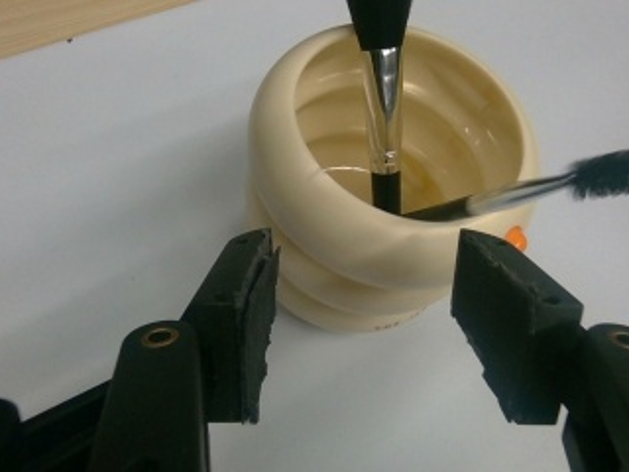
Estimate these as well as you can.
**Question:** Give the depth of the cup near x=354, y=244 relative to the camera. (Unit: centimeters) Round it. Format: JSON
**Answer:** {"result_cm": 12}

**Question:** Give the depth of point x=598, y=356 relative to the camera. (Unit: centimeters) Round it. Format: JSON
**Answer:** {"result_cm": 6}

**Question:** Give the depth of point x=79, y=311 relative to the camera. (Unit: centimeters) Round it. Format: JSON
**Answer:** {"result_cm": 19}

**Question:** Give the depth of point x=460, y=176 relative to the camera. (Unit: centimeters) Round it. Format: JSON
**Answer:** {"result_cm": 18}

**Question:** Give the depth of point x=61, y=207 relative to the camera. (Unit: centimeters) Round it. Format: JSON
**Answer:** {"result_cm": 21}

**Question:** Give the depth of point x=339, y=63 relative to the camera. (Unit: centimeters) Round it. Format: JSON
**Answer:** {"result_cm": 16}

